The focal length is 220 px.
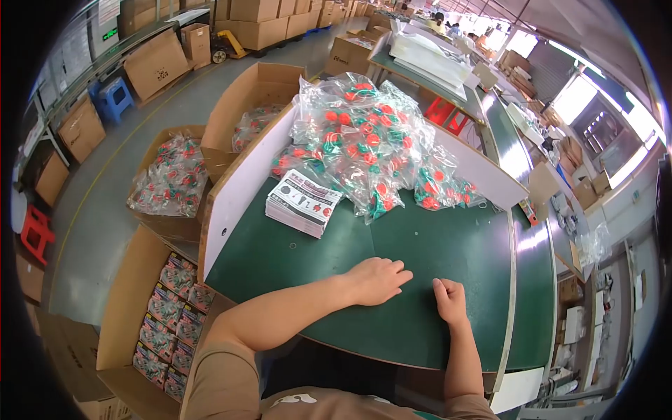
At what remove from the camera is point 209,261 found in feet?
1.09

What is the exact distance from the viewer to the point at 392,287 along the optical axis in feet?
1.25

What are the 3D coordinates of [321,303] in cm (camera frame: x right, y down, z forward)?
(-3.5, 14.8, 31.7)

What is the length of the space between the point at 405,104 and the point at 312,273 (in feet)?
1.63

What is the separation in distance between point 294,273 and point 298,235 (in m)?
0.08

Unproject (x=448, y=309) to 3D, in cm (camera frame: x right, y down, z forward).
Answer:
(21.4, 20.4, 36.9)

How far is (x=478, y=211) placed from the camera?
0.63 m

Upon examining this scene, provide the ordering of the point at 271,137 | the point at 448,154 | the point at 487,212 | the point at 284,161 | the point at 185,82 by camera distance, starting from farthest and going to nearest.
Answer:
the point at 185,82
the point at 487,212
the point at 448,154
the point at 284,161
the point at 271,137

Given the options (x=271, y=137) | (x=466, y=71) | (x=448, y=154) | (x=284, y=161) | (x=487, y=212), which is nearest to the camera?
(x=271, y=137)

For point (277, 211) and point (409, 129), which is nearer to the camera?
point (277, 211)

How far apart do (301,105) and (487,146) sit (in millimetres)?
1030

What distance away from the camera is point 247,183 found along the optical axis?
38.8cm

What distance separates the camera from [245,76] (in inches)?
36.09

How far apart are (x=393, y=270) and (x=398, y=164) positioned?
24.0 centimetres

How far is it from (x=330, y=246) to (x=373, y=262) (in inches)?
3.98

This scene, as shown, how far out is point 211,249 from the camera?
0.33 meters

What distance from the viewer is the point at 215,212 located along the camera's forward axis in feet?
1.00

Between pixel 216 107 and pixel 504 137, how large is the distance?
1.93 metres

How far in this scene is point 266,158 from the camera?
42.2 cm

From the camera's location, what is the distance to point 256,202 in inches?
17.72

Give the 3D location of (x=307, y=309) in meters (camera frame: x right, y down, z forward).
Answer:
(-0.056, 0.155, 0.307)

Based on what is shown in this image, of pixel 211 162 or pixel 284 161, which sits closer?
pixel 284 161

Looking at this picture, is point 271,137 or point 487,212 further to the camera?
point 487,212
